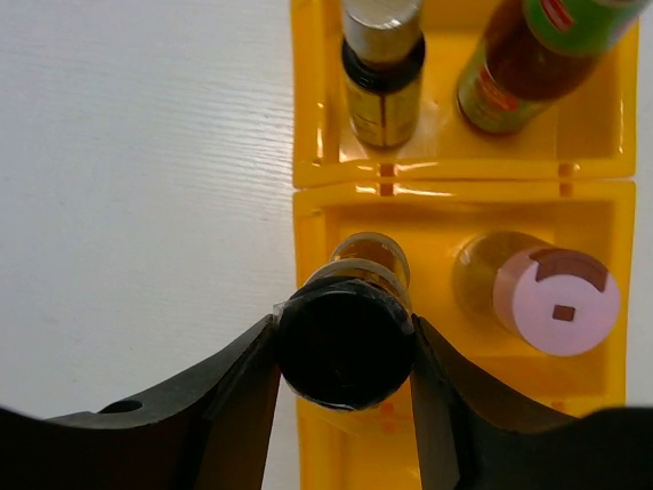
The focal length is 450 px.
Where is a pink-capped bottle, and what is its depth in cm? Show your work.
Location: (554, 298)
Endpoints: (521, 337), (551, 244)
Apparent span = √((551 - 521)² + (337 - 244)²) = 98 px
Physical span ≈ 4.4 cm
Distance from the camera = focal length × physical span / apparent span = 450 × 4.4 / 98 = 20.2 cm
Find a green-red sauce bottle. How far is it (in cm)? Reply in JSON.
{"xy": [525, 64], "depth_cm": 18.1}
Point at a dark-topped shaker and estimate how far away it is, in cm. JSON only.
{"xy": [346, 344], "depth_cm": 12.9}
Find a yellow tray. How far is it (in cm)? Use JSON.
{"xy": [457, 190], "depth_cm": 21.9}
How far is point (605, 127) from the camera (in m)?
0.224
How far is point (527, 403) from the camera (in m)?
0.079
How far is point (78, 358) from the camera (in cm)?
31.6
